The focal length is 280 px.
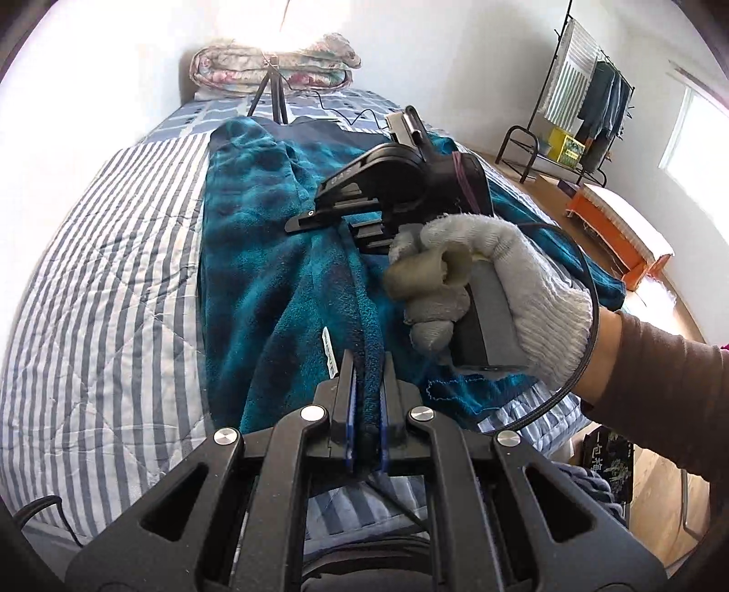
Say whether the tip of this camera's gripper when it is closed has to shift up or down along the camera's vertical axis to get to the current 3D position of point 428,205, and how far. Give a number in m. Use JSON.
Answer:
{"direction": "up", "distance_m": 0.091}

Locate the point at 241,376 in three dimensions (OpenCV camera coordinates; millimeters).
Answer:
(-82, 58, 164)

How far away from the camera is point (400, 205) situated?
184mm

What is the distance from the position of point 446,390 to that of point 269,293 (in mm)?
150

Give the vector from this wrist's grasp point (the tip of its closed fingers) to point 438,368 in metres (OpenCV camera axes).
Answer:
(0.055, 0.025, 0.069)

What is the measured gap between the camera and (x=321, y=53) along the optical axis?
84.0cm

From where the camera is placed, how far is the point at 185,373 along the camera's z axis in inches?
6.82

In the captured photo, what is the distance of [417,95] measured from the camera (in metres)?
1.567

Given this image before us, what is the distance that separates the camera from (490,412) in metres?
0.189

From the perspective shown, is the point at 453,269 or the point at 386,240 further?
the point at 386,240

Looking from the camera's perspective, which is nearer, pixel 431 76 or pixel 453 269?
pixel 453 269

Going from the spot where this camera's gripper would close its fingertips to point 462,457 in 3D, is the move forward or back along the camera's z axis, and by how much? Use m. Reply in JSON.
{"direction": "back", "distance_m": 0.073}

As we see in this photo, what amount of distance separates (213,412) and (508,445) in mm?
173

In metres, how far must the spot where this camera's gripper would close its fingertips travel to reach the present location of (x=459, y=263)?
0.081

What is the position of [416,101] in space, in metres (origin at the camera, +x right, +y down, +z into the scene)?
(0.352, -1.301, 1.598)

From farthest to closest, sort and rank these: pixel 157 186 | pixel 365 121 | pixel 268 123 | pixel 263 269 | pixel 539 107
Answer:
pixel 539 107
pixel 365 121
pixel 268 123
pixel 157 186
pixel 263 269

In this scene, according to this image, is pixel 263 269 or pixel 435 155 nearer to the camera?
pixel 435 155

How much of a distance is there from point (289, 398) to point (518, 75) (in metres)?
2.545

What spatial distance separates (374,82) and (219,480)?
76.52 inches

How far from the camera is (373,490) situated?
0.484 feet

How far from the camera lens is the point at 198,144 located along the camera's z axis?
0.455 m

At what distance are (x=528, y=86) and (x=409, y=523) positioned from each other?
8.795 ft

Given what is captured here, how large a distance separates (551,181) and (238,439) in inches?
89.27

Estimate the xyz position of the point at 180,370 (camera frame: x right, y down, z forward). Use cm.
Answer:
(-14.2, 6.2, 17.4)

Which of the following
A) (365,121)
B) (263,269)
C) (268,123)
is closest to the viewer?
(263,269)

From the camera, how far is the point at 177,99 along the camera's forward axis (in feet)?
2.382

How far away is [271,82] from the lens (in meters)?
0.513
